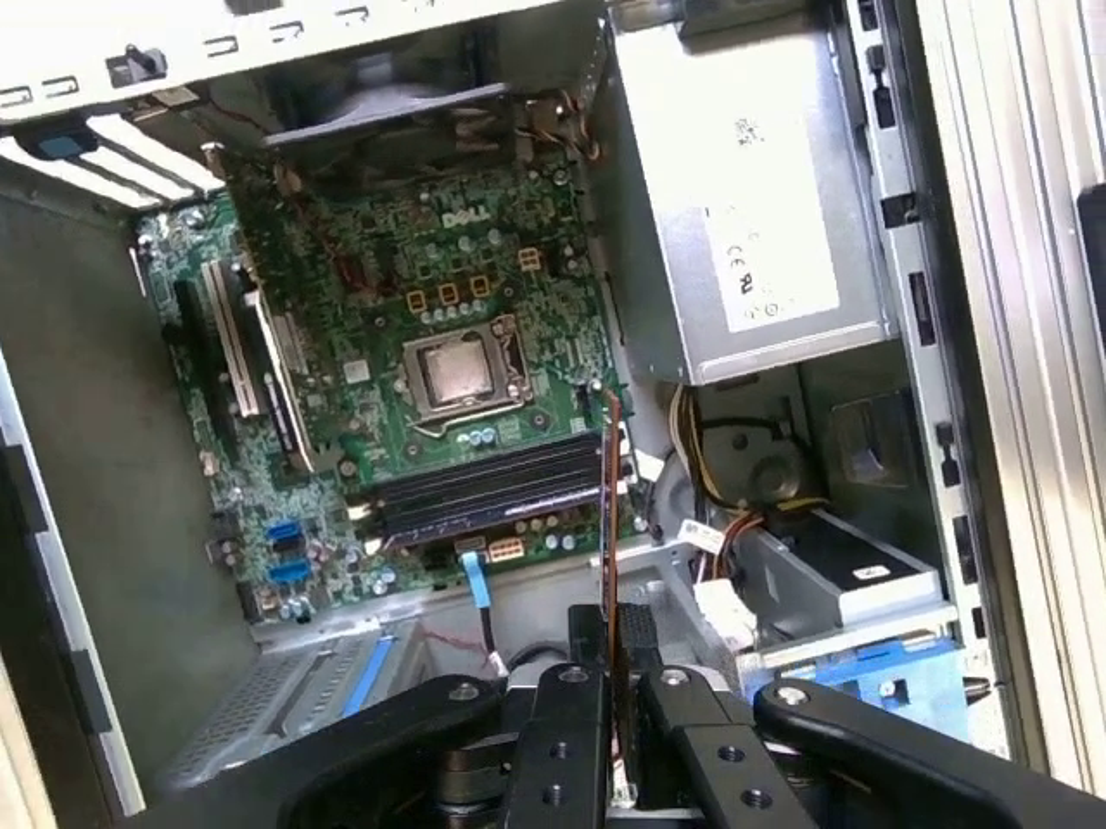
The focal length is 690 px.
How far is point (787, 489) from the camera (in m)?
0.414
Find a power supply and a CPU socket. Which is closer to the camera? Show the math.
Power supply: at (752, 227), depth ≈ 25.0 cm
CPU socket: at (458, 370), depth ≈ 38.8 cm
Depths: 25.0 < 38.8
Answer: power supply
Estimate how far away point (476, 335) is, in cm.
38.5
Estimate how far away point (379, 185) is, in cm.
32.3
